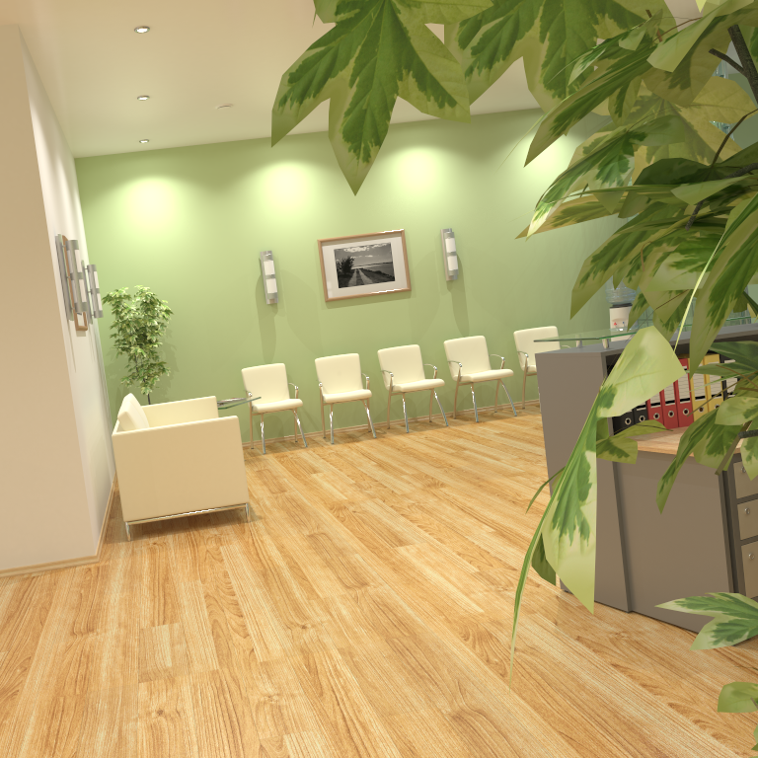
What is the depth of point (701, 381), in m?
3.72
